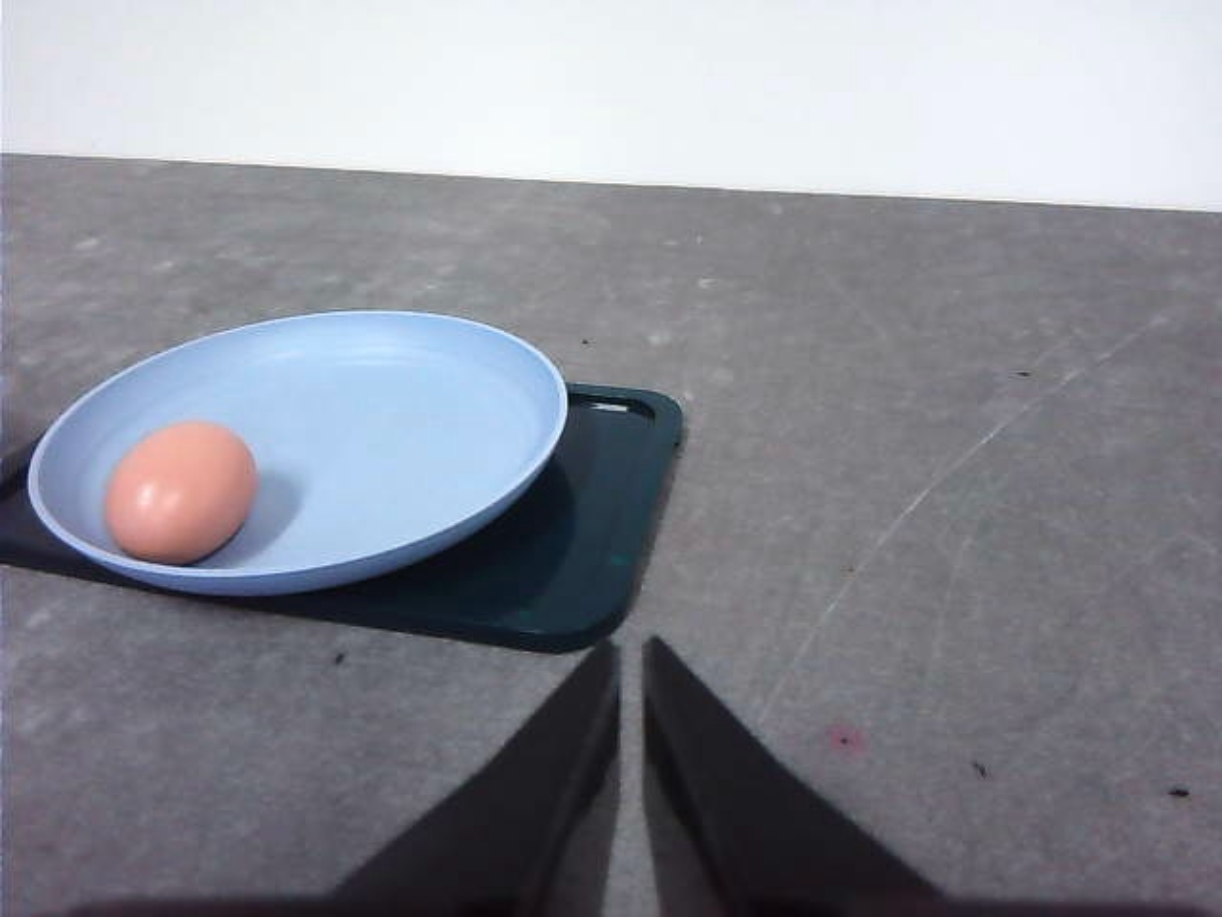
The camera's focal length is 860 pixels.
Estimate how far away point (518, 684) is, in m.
0.271
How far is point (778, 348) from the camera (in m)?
0.466
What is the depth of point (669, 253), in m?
0.587
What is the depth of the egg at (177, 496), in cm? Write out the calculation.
Physical size ≈ 5.4 cm
Edge pixels: (124, 550), (237, 436)
Size in the image = √((237 - 124)² + (550 - 436)²) = 161 px
Distance from the camera = focal length · physical size / size in the image = 860 · 5.4 / 161 = 28.8 cm
